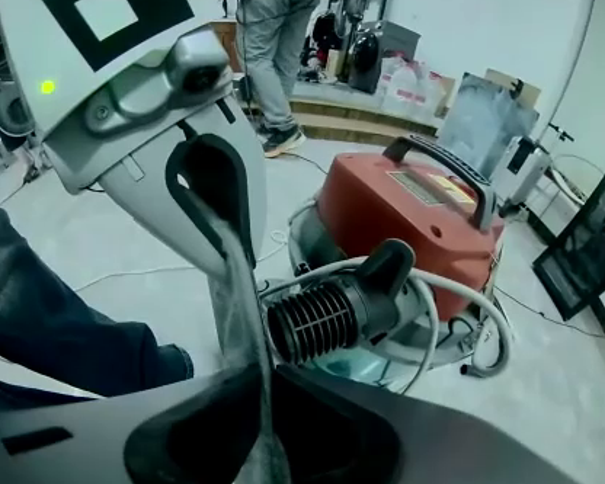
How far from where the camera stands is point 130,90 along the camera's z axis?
0.07 metres

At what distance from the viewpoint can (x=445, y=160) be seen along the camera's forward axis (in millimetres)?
206

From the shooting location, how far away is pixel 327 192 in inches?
9.28

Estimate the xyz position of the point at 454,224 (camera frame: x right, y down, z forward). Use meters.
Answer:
(0.139, -0.017, 0.184)

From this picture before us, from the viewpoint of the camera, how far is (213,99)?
0.10m

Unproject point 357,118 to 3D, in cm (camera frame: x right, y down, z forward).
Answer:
(53.2, -116.1, 193.2)

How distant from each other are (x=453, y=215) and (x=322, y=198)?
0.14 meters

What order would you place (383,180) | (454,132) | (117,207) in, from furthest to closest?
(454,132)
(117,207)
(383,180)

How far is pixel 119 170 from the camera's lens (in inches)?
3.01

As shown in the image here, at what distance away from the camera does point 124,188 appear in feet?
0.26

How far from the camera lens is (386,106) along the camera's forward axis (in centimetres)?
209.8

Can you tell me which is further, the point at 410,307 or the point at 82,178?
the point at 410,307

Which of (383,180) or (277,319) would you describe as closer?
(277,319)

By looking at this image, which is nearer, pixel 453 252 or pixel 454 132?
pixel 453 252

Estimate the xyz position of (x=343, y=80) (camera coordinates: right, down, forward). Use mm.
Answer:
(767, -2737, 3310)

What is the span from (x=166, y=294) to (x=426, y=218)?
25.28 inches

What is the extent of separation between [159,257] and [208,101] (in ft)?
2.24

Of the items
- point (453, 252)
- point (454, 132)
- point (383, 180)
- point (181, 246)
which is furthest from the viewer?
point (454, 132)

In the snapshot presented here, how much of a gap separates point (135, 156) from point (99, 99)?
0.03 m

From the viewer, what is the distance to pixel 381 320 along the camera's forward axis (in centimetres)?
15.9

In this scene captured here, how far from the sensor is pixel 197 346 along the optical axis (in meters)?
0.47

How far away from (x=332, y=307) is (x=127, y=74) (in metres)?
0.18

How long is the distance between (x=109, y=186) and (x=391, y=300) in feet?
0.63
